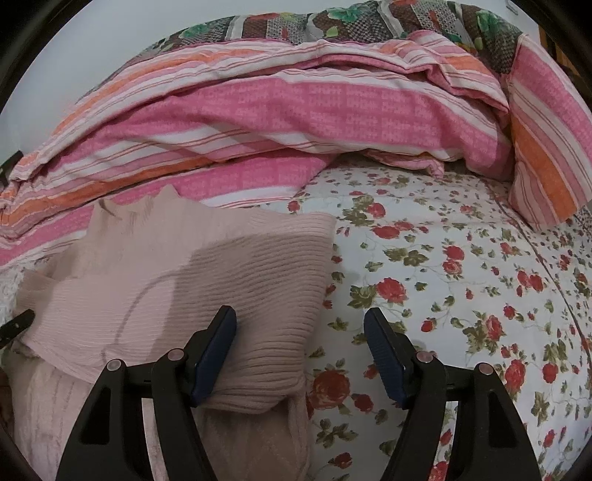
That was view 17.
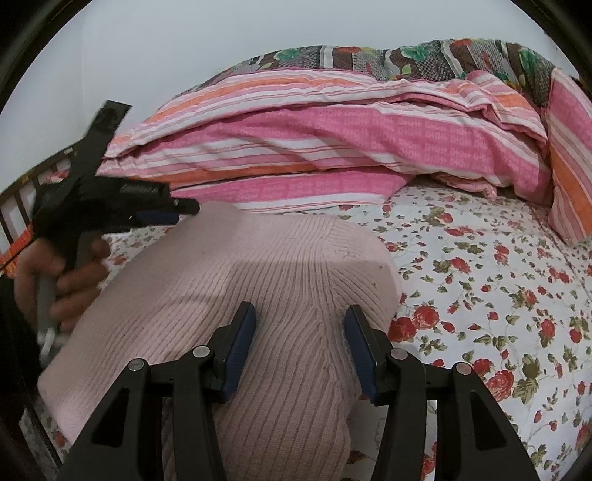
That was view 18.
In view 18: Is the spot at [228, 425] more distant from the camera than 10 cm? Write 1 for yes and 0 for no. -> 0
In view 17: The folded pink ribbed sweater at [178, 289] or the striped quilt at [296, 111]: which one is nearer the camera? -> the folded pink ribbed sweater
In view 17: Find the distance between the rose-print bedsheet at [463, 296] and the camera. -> roughly 12.6 cm
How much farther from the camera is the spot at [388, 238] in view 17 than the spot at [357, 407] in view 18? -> 8.5 cm
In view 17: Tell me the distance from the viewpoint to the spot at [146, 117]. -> roughly 19.6 cm
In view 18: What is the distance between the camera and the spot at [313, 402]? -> roughly 7.7 cm
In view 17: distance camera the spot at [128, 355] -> roughly 10.2 cm
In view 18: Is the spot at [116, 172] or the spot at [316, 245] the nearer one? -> the spot at [316, 245]
